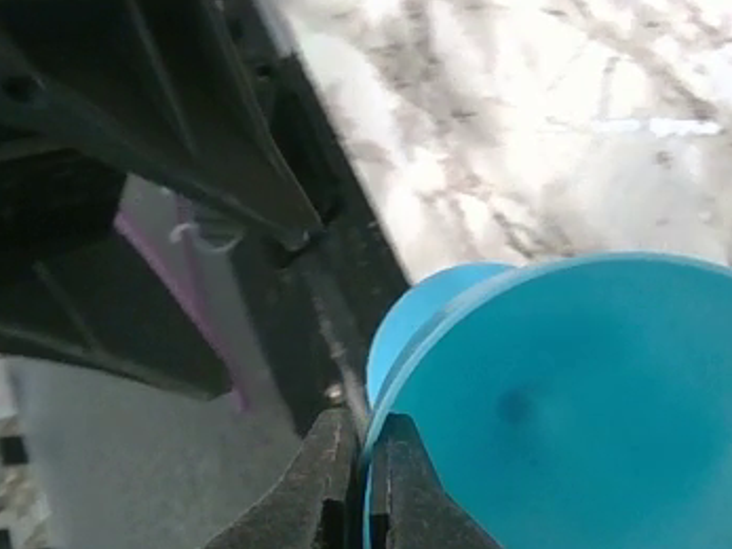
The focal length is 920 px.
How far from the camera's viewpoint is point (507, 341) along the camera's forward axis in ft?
0.52

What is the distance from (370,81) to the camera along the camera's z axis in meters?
0.51

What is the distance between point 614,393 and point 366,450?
59mm

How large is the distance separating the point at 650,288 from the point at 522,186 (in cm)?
27.1

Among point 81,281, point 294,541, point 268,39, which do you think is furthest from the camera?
point 268,39

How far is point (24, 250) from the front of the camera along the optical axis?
1.015ft

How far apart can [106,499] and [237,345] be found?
231mm

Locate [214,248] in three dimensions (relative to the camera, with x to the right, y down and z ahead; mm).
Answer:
(-101, -17, 620)

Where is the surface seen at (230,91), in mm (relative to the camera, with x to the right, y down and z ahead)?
(-37, -51, 262)

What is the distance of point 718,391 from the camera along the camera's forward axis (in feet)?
0.51

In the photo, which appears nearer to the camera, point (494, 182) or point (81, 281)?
point (81, 281)

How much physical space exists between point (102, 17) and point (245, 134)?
0.05m

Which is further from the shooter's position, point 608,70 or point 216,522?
point 216,522

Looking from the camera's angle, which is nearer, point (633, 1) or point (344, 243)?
point (633, 1)

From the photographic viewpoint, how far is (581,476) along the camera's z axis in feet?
0.54

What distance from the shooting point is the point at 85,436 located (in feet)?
2.53

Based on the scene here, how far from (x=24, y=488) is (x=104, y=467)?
17.2cm

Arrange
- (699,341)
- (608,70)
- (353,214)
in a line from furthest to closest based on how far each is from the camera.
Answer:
(353,214)
(608,70)
(699,341)

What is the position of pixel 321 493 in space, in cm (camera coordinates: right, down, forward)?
(-0.5, 2.5, 10.4)

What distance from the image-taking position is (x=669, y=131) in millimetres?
360

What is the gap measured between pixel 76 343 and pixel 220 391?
0.05 metres

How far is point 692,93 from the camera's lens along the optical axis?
0.35 m

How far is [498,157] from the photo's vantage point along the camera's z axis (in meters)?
0.43
